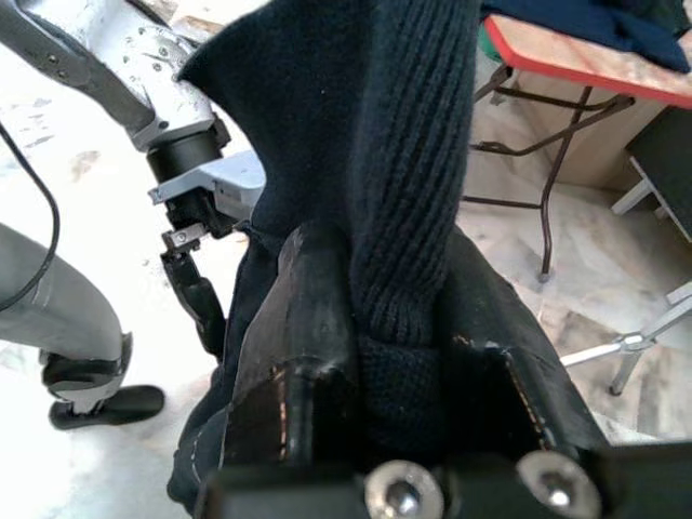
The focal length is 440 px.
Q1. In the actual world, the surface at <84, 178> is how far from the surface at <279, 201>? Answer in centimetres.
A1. 108.3cm

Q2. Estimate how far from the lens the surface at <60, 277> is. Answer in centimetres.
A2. 38.5cm

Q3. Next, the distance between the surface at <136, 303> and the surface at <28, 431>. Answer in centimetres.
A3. 27.4cm

